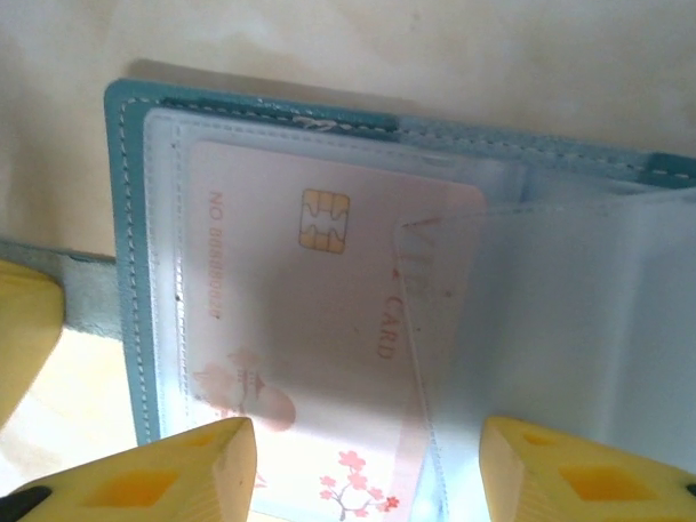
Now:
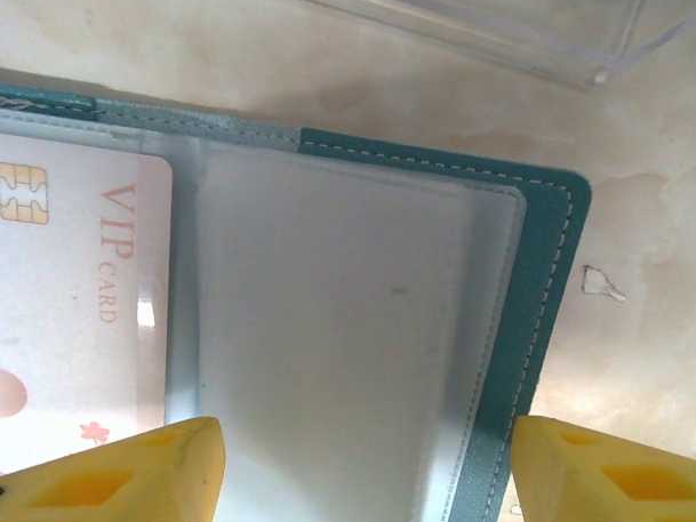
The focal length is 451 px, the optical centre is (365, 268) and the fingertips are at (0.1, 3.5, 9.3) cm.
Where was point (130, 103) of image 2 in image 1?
[453, 123]
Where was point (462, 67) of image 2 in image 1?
out of view
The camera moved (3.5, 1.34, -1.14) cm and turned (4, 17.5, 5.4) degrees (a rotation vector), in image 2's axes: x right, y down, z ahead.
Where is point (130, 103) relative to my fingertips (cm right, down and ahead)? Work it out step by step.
Same point in image 1: (453, 123)
Lens distortion: small
Without the rotation = (453, 123) rotated by (-4, -17.5, -5.4) degrees = (302, 157)
Parallax in x = 302 - 130 = 172 px
Pixels from centre = 302 - 365 = -63 px
Depth = (focal length * move right - pixels from centre * move ahead) / parallax = (451 * 3.5 - (-63) * (-1.14)) / 172 = (1578.5 - 71.82) / 172 = 1506.68 / 172 = 8.8 cm
Right of the camera = (x - centre x) * depth / focal length = (130 - 365) * 8.8 / 451 = -4.6 cm
Down from the camera = (y - centre y) * depth / focal length = (103 - 268) * 8.8 / 451 = -3.2 cm
Offset = (right, down, depth) - fingertips = (-4.6, -3.2, 8.8) - (0.1, 3.5, 9.3) = (-4.7, -6.7, -0.5) cm
Between the fingers? no
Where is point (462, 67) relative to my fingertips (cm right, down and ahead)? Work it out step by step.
Same point in image 1: out of view, so can't triangulate
Estimated depth: about 9.8 cm
Right of the camera = (x - centre x) * depth / focal length = (462 - 365) * 9.8 / 451 = 2.1 cm
Down from the camera = (y - centre y) * depth / focal length = (67 - 268) * 9.8 / 451 = -4.4 cm
Offset = (right, down, depth) - fingertips = (2.1, -4.4, 9.8) - (0.1, 3.5, 9.3) = (2.0, -7.9, 0.5) cm
Between the fingers? no
